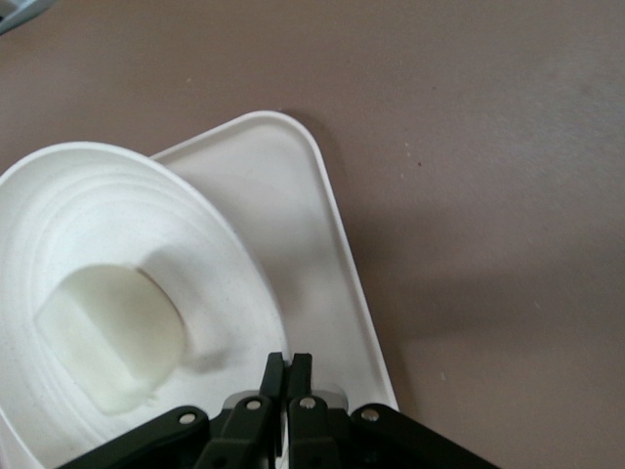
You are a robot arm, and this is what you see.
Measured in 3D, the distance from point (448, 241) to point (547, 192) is 50 mm.
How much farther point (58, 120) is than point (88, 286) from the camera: 69 mm.
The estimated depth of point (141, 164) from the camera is 165 mm.
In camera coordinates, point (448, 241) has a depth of 191 mm.
